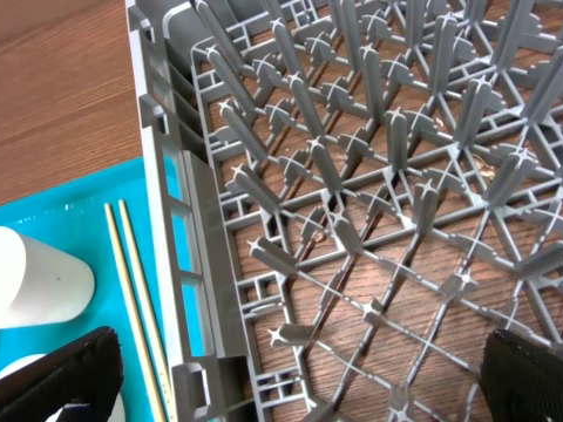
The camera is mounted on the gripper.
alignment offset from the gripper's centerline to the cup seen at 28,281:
left by 7.9 in, then down by 3.6 in
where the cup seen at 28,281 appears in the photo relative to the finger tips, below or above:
above
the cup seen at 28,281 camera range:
10.9 in
